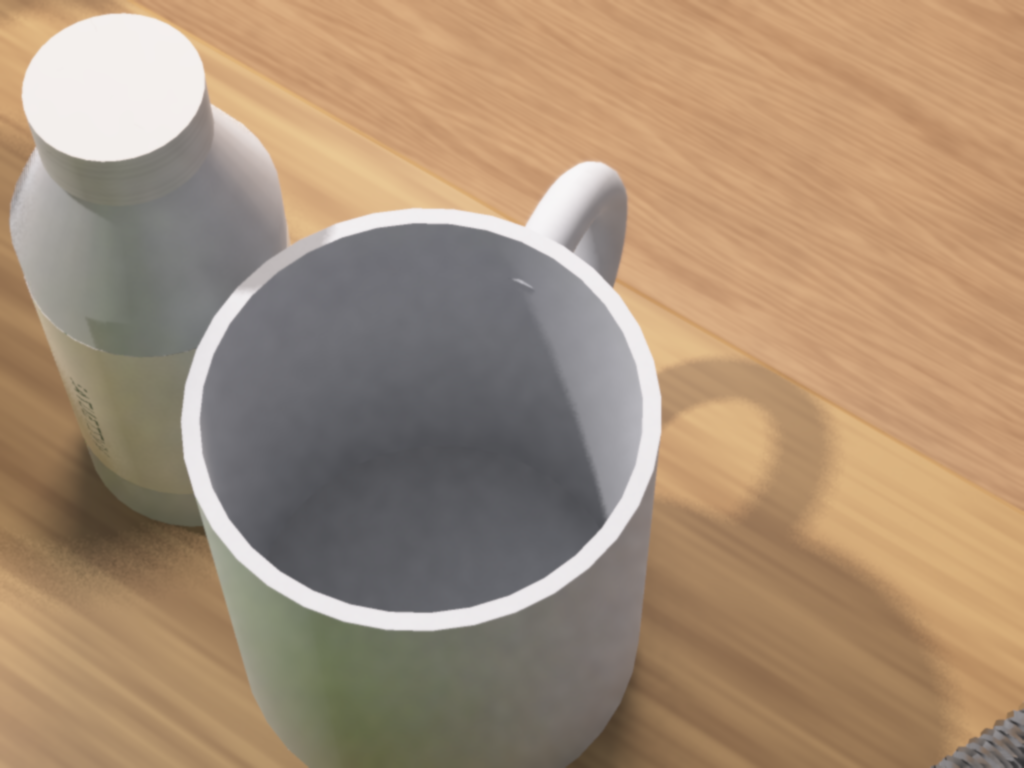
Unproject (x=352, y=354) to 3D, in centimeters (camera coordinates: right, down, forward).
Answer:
(-3.0, -0.6, 43.0)

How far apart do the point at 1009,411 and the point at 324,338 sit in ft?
2.759

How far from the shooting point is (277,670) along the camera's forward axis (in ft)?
1.316

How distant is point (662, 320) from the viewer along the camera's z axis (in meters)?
0.489

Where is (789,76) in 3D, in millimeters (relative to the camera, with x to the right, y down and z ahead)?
(160, -177, 1314)

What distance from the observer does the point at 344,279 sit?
407 millimetres

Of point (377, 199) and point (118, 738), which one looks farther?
point (377, 199)

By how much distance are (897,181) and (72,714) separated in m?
0.903

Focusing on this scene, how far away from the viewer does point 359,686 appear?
0.384m

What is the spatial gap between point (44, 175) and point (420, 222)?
6.5cm

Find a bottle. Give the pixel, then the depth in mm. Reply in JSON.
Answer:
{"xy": [136, 238], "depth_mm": 385}

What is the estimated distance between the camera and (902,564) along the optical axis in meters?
0.460

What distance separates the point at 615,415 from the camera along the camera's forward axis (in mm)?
413

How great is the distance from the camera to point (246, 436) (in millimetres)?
418

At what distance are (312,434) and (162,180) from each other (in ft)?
0.274

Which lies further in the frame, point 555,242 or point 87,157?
point 555,242

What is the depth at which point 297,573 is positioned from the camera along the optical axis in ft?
1.496

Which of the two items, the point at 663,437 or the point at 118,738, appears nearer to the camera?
the point at 118,738
